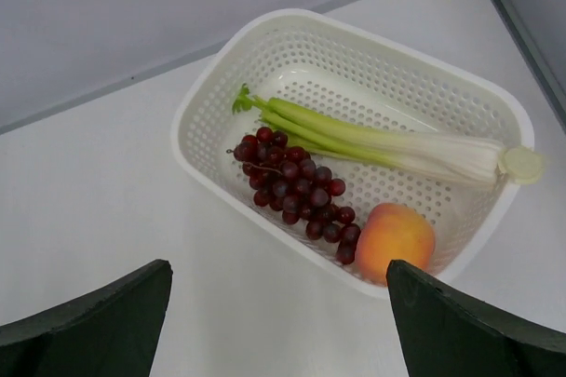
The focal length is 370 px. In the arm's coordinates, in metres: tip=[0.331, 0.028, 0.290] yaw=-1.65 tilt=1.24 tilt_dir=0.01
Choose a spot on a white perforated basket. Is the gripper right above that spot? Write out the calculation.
White perforated basket: at (301, 56)
Spot straight below the gripper: (344, 320)
Error right in the image ≈ -0.033 m
Error up in the image ≈ 0.333 m
Image right, in the arm's axes = (cos(yaw), sin(yaw)) = (cos(-1.65), sin(-1.65)) = (-0.079, -0.997)
Image up, in the arm's axes = (-sin(yaw), cos(yaw)) = (0.997, -0.079)
Move = error right × image right + error up × image up = -0.033 × (-0.079, -0.997) + 0.333 × (0.997, -0.079) = (0.335, 0.007) m
Target = tip + move = (0.331, 0.028) + (0.335, 0.007) = (0.666, 0.035) m
Length of the move = √(0.335² + 0.007²) = 0.335 m
Lined up (within 0.02 m)? 0.335 ≥ 0.02, so no
